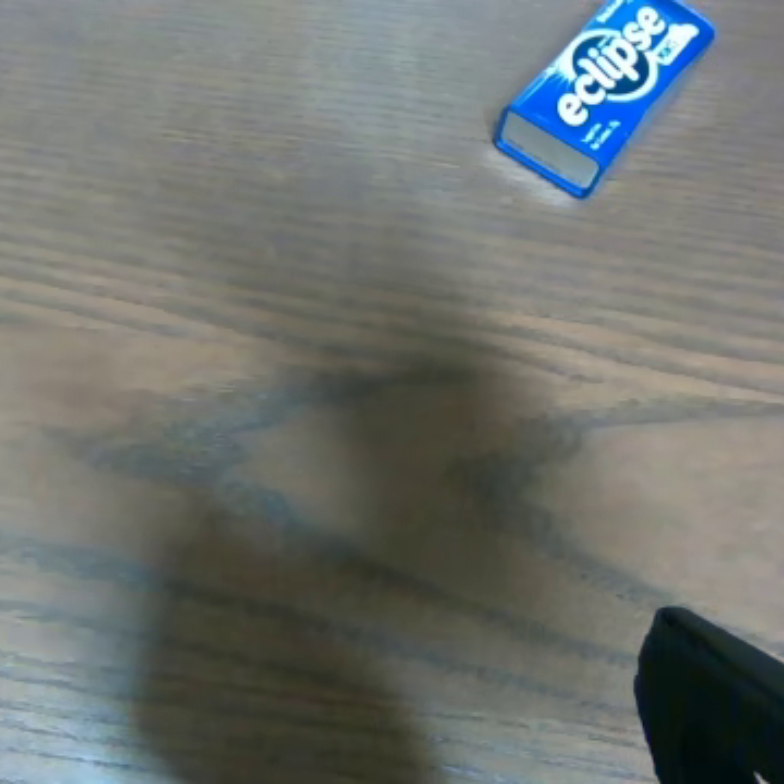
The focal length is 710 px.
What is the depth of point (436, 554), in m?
0.198
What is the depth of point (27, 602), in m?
0.193
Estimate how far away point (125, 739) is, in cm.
18.1
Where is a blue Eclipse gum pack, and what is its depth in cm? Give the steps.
Pixel: (567, 127)
Opposite edges: (564, 53), (642, 116)
Size in the image = √((642 − 564)² + (116 − 53)²) = 100 px
Physical size ≈ 3.4 cm
Depth = focal length × physical size ÷ size in the image = 710 × 3.4 ÷ 100 = 24.1 cm
